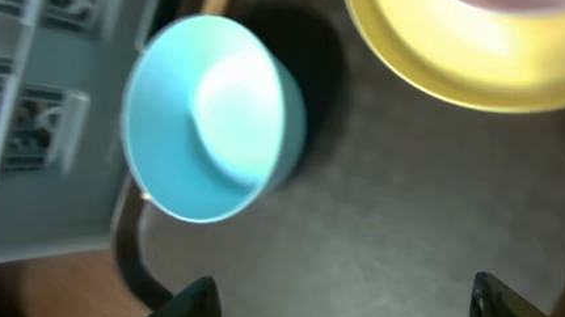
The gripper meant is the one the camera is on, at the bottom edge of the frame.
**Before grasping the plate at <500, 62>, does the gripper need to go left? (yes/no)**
No

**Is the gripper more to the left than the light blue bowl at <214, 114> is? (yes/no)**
No

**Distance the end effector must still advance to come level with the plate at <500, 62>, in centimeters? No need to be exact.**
Approx. 15 centimeters.

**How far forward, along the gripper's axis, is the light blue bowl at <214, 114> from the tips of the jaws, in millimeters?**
About 210 millimeters along the axis.

